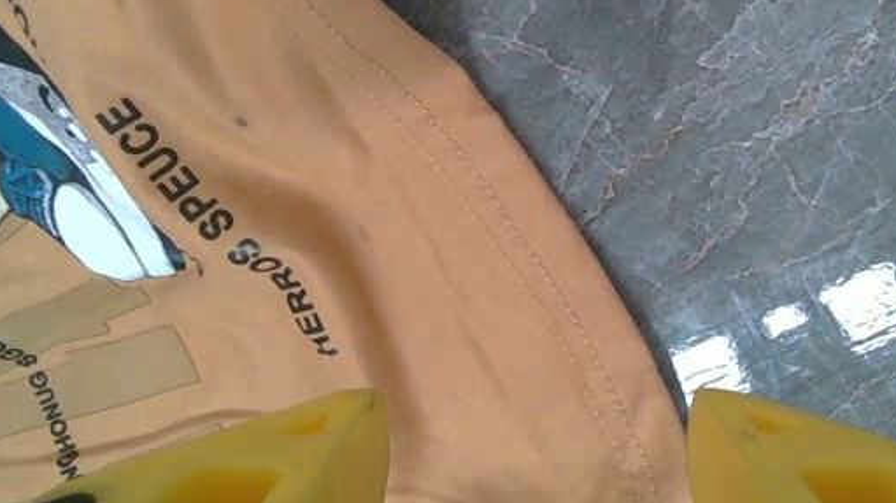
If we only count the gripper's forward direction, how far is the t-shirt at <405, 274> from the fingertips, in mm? 72 mm
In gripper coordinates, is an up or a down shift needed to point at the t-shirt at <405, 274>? down
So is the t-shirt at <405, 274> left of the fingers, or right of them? left
